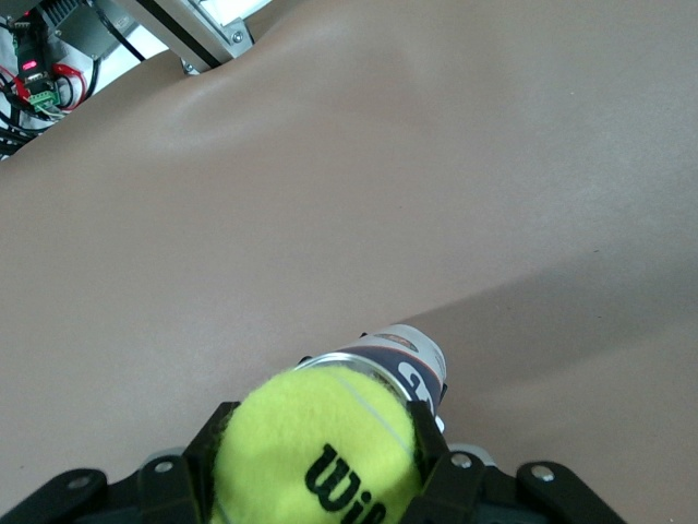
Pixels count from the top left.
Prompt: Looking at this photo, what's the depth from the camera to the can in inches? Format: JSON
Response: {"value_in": 7.2}

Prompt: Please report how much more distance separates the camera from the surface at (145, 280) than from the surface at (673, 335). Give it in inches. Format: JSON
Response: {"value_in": 4.2}

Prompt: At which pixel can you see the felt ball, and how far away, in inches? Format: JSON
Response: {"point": [317, 453], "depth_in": 4.3}

